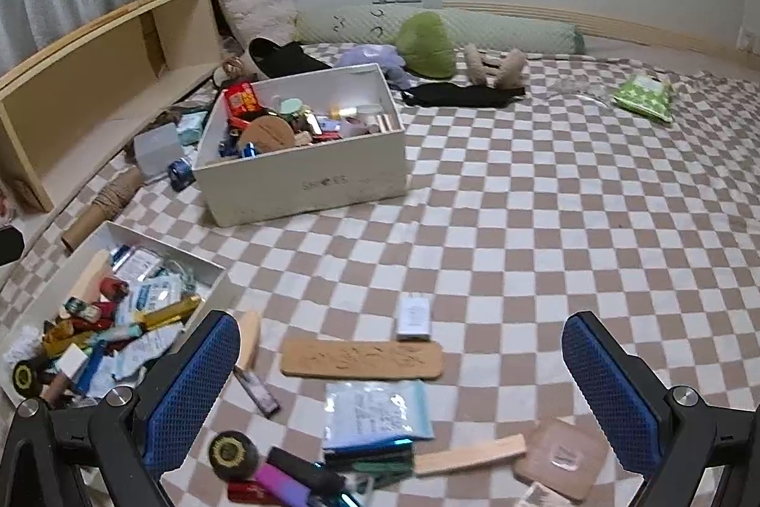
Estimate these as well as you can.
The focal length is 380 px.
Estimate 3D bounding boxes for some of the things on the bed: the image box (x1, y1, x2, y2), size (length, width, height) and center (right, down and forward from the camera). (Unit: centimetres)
wooden board: [414, 434, 527, 477], [9.4, 2.0, 2.6], [7.5, 18.2, 29.6] cm

